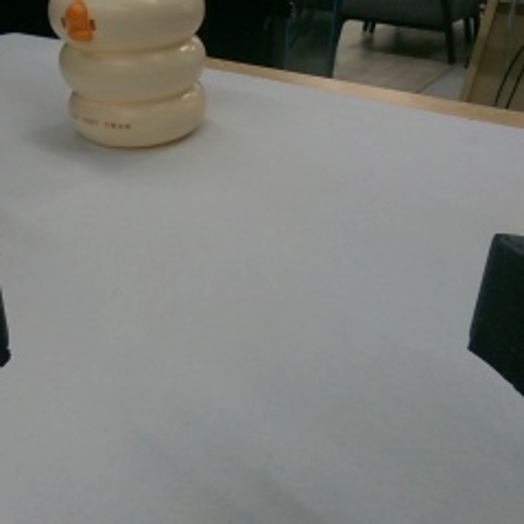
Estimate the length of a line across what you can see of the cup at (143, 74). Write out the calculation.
True size ≈ 9.1 cm
Endpoints: (64, 74), (199, 74)
Apparent size = 199 - 64 = 135 px
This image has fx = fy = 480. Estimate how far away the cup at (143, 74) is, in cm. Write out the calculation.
Depth = focal length * true size / apparent size = 480 * 9.1 / 135 = 32.4 cm
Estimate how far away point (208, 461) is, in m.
0.147
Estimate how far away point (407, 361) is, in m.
0.175
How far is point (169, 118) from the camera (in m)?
0.324
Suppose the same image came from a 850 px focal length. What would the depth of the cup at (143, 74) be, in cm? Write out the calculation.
Depth = focal length * true size / apparent size = 850 * 9.1 / 135 = 57.3 cm
